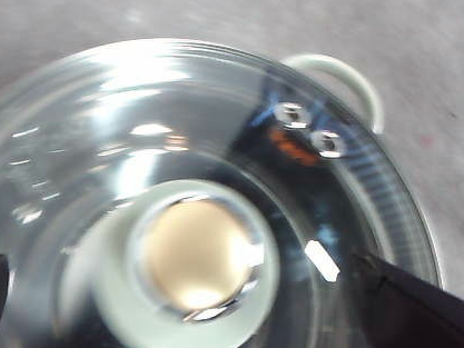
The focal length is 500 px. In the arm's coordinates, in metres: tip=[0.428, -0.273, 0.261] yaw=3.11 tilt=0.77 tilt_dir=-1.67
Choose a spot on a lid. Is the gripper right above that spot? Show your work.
Lid: at (175, 192)
Spot straight below the gripper: (172, 317)
Offset right in the image ≈ 0.001 m
Offset up in the image ≈ 0.046 m
Image right, in the arm's axes = (cos(yaw), sin(yaw)) = (cos(3.11), sin(3.11)) = (-1.000, 0.032)
Image up, in the arm's axes = (-sin(yaw), cos(yaw)) = (-0.032, -1.000)
Move = offset right × image right + offset up × image up = 0.001 × (-1.000, 0.032) + 0.046 × (-0.032, -1.000) = (-0.002, -0.046) m
Target = tip + move = (0.428, -0.273) + (-0.002, -0.046) = (0.426, -0.319) m
Distance to move = √((-0.002)² + (-0.046)²) = 0.046 m
Lined up (within 0.02 m)? 0.046 ≥ 0.02, so no
